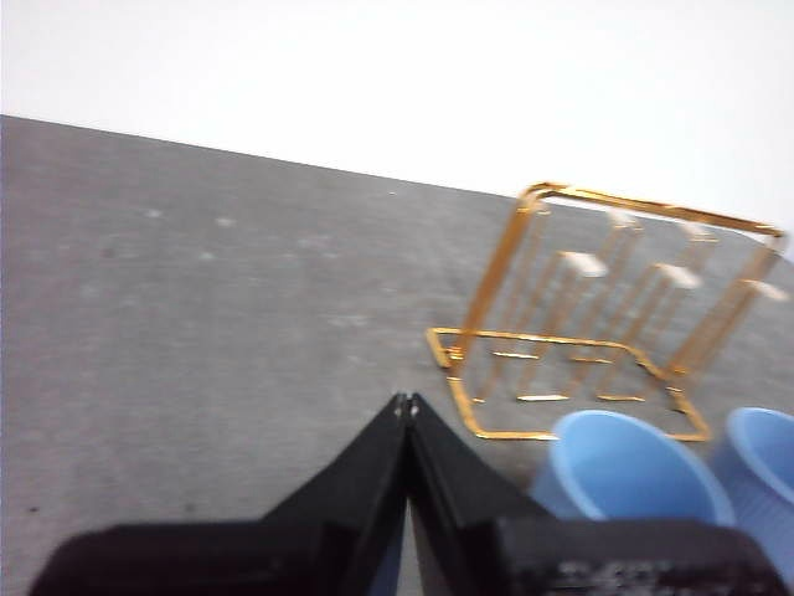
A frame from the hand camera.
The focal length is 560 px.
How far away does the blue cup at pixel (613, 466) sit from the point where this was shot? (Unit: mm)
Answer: 304 mm
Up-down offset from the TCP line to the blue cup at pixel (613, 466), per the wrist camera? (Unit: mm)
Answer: 119 mm down
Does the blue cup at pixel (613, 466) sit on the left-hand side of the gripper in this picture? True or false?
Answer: False
